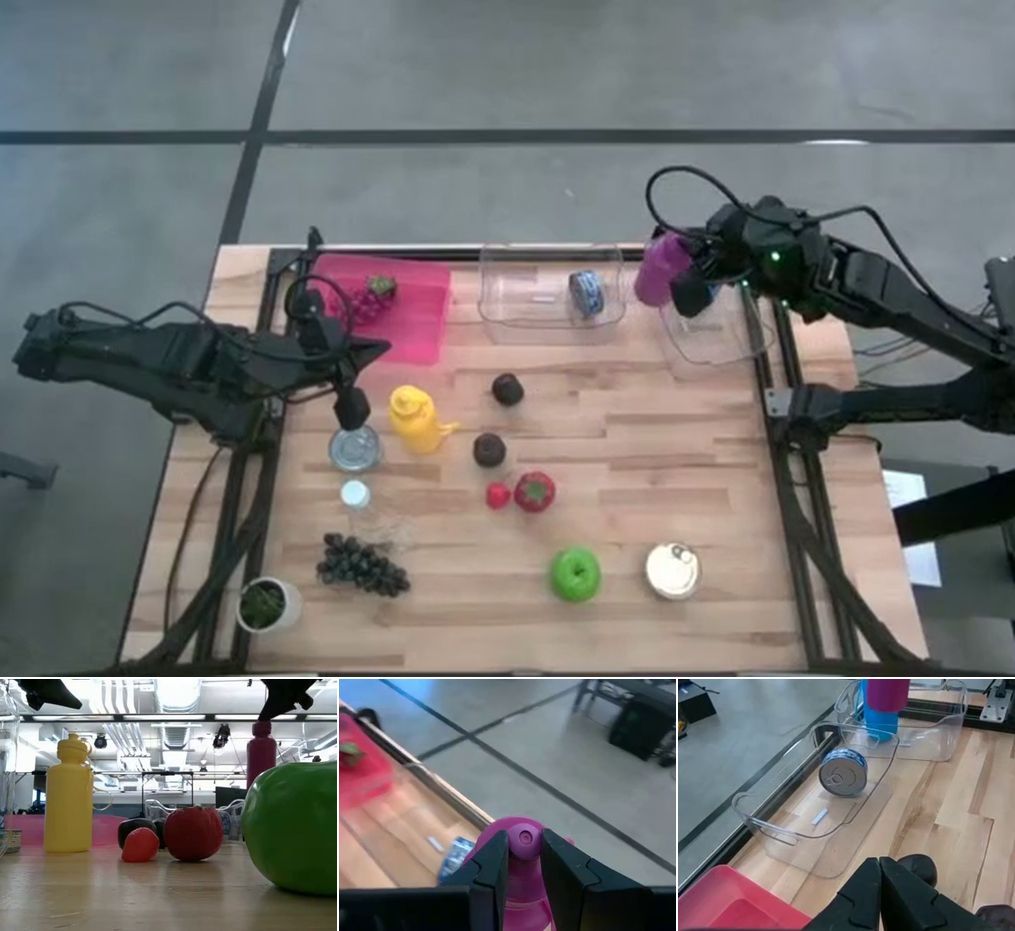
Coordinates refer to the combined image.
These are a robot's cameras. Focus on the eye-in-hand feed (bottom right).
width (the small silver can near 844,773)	8.6 cm.
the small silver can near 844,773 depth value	50.9 cm.
